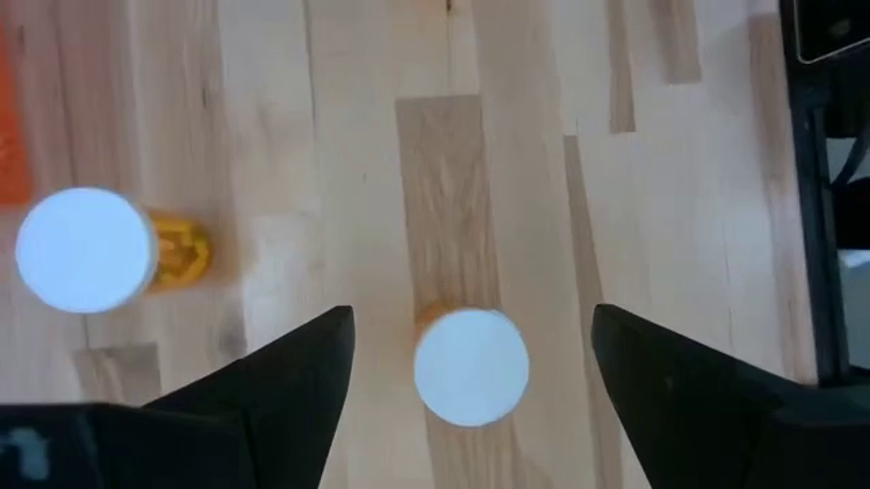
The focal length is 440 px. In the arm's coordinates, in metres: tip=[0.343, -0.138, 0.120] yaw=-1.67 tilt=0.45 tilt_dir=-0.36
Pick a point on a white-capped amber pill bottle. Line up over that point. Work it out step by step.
White-capped amber pill bottle: pixel (471, 366)
Going straight down, the gripper lands at: (445, 311)
Error right in the image ≈ 0.010 m
Error up in the image ≈ -0.021 m
Image right, in the arm's axes = (cos(yaw), sin(yaw)) = (cos(-1.67), sin(-1.67)) = (-0.099, -0.995)
Image up, in the arm's axes = (-sin(yaw), cos(yaw)) = (0.995, -0.099)
Move = error right × image right + error up × image up = 0.010 × (-0.099, -0.995) + (-0.021) × (0.995, -0.099) = (-0.022, -0.008) m
New position = tip + move = (0.343, -0.138) + (-0.022, -0.008) = (0.321, -0.146) m
Length of the move = √((-0.022)² + (-0.008)²) = 0.023 m
Lined up to begin with (within 0.02 m)? 0.023 ≥ 0.02, so no
